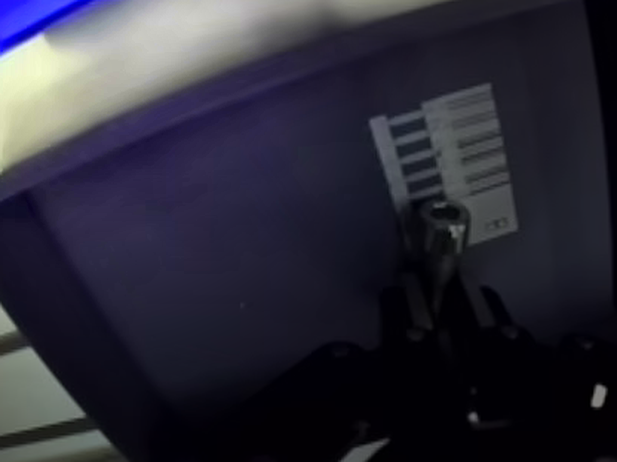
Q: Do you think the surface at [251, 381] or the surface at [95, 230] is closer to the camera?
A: The surface at [95, 230].
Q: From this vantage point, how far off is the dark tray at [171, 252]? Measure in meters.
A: 0.172 m.
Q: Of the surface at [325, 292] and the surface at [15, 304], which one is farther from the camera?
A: The surface at [325, 292].
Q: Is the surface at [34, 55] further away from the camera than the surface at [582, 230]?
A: No.
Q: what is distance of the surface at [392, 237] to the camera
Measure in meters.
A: 0.172 m.
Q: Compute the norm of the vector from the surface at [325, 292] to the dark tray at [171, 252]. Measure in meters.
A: 0.050 m.
